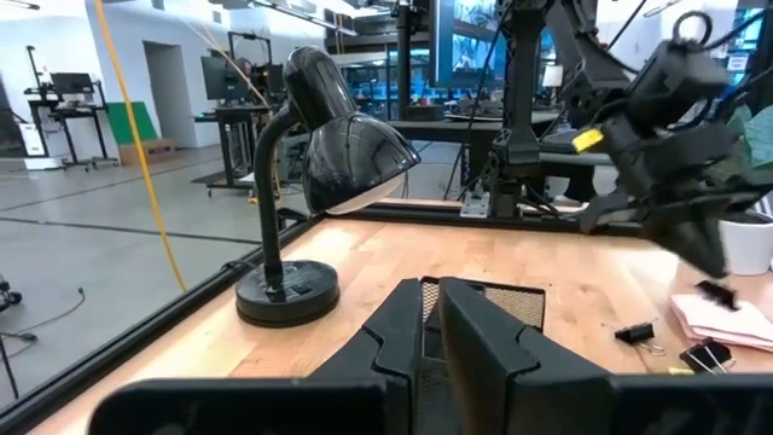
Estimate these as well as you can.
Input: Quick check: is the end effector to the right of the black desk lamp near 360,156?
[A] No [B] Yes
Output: B
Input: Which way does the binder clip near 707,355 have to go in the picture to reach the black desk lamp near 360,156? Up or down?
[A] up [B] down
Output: A
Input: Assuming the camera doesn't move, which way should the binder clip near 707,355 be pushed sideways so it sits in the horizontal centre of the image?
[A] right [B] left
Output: B
